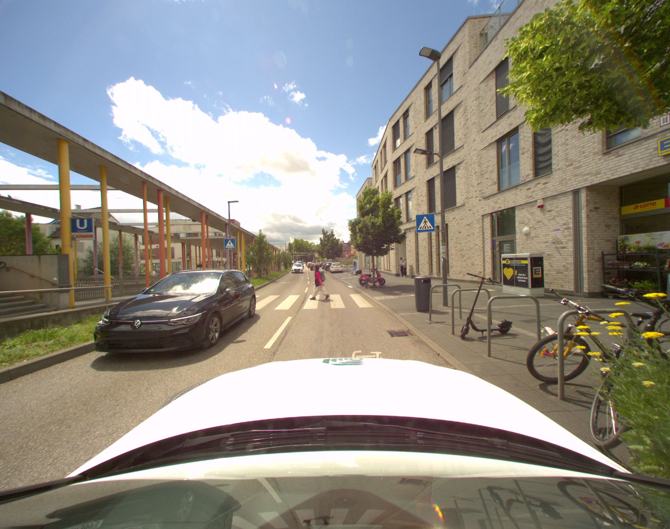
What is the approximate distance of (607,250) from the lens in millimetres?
8379

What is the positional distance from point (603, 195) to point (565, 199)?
930mm

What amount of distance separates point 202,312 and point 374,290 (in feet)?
33.6

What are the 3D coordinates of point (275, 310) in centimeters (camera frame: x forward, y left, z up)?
(839, 214, -158)

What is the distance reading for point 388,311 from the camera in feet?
26.2

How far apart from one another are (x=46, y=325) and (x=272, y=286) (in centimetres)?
1214

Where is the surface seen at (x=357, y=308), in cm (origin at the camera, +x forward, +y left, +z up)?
(852, -61, -154)

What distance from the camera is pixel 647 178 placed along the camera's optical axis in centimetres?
757

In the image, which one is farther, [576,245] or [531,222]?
[531,222]

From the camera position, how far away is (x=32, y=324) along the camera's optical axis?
5.16 m

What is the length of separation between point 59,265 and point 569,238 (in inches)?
708

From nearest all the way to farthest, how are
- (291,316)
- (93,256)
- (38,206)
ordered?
(291,316), (38,206), (93,256)

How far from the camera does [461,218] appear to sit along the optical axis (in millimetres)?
14844

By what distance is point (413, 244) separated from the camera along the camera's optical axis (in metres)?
20.1

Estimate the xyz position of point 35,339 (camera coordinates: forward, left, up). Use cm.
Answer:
(483, 588, -145)

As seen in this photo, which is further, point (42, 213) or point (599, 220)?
point (42, 213)

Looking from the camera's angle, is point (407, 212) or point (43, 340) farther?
point (407, 212)

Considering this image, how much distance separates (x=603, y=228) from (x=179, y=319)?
1248 cm

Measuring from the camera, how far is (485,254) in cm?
1313

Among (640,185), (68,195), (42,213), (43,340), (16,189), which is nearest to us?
(43,340)

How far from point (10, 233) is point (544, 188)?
145 ft

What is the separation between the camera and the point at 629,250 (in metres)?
7.47

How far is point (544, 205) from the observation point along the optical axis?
9.73 meters
